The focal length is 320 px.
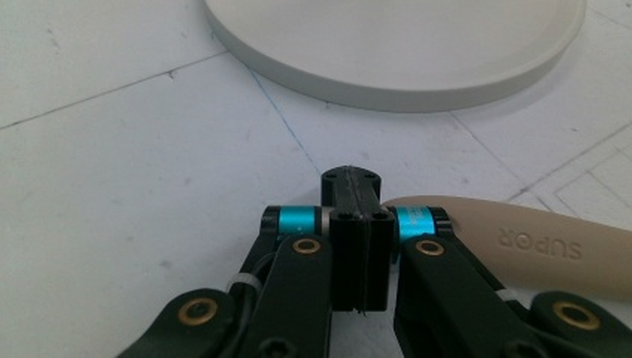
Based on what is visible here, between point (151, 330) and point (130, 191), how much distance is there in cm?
8.3

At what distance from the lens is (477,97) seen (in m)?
0.14

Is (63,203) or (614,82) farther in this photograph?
(614,82)

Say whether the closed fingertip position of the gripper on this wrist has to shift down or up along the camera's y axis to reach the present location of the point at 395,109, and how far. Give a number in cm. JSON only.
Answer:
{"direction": "up", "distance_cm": 3.7}

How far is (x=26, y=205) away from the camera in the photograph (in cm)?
11.7

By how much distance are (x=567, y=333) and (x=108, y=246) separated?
12.5 centimetres

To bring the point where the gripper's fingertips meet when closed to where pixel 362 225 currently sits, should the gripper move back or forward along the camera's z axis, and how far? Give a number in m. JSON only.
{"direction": "back", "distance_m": 0.039}

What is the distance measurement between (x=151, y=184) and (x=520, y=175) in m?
0.14

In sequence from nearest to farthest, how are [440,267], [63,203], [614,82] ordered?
1. [440,267]
2. [63,203]
3. [614,82]

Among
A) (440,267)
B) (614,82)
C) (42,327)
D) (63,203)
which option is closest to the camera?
(440,267)

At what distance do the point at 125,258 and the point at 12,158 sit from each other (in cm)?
6.9

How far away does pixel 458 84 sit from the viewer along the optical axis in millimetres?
136

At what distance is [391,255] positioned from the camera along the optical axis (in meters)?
0.08

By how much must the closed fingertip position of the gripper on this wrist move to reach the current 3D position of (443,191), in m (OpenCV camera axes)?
(0.038, -0.003, 0.007)

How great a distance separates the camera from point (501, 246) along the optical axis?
0.09m

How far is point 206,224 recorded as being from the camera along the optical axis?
11.4 centimetres

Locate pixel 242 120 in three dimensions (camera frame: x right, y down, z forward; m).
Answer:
(-0.032, -0.025, 0.138)

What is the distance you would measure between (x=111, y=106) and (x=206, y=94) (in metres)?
0.04

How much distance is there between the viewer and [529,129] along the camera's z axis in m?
0.14

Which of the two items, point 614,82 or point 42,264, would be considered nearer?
point 42,264

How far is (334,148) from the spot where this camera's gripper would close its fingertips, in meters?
0.03

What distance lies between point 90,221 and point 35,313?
0.102 feet

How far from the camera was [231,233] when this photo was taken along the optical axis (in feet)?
0.37

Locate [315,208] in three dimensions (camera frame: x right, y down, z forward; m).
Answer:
(0.000, 0.007, 0.083)

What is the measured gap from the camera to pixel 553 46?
149mm

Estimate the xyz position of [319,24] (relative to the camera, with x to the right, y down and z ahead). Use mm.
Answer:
(2, -75, 157)

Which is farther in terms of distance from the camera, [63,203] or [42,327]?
[63,203]
